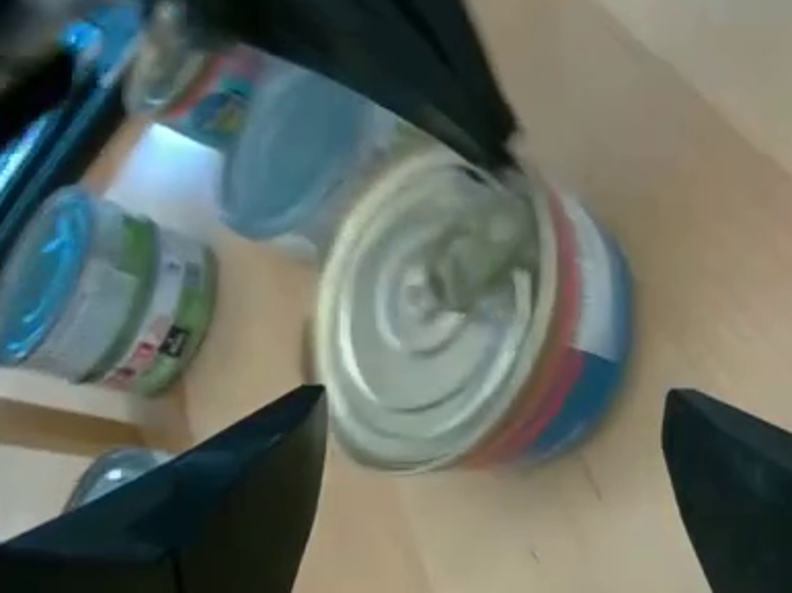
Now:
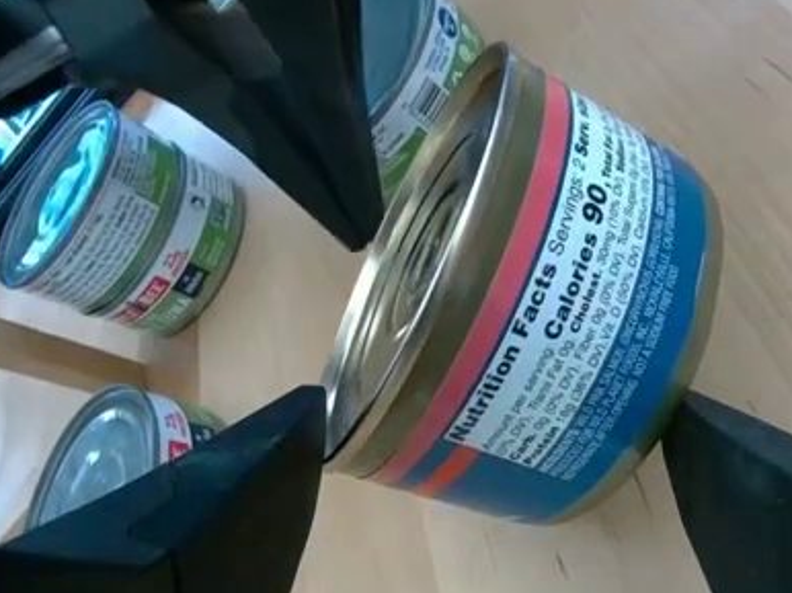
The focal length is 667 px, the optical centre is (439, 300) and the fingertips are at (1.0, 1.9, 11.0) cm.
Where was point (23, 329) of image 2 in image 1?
[13, 403]
